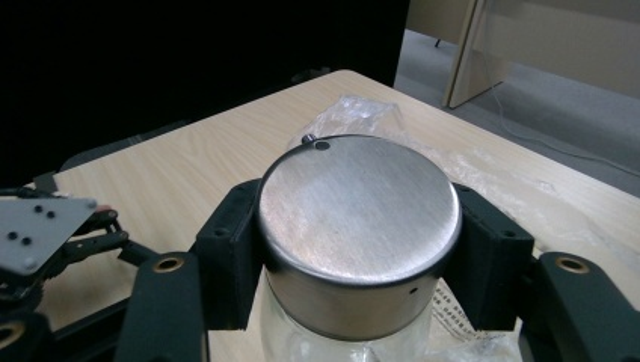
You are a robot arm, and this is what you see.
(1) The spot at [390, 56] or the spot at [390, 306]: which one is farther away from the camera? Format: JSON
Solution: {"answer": "spot at [390, 56]"}
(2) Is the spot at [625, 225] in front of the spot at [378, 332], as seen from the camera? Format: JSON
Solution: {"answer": false}
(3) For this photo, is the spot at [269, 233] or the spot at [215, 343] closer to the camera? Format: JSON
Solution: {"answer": "spot at [269, 233]"}
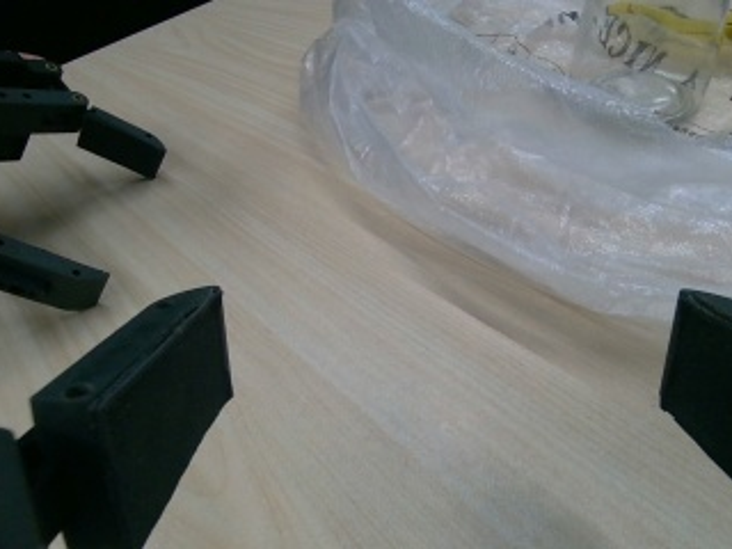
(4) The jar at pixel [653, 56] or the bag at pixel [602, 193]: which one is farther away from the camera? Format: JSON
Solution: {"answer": "jar"}
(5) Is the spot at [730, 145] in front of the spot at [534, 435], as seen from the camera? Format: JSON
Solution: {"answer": false}
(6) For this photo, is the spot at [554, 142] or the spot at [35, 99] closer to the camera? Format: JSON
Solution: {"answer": "spot at [554, 142]"}
